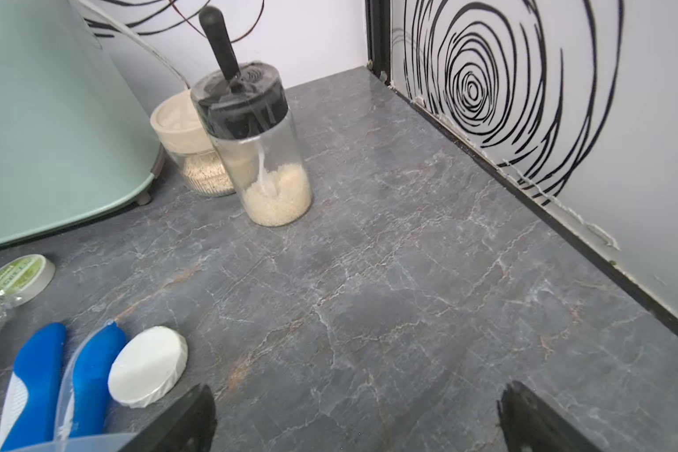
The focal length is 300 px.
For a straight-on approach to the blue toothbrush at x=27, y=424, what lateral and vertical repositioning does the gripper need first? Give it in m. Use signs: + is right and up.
(-0.204, -0.093)
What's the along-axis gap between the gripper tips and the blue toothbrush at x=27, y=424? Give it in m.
0.048
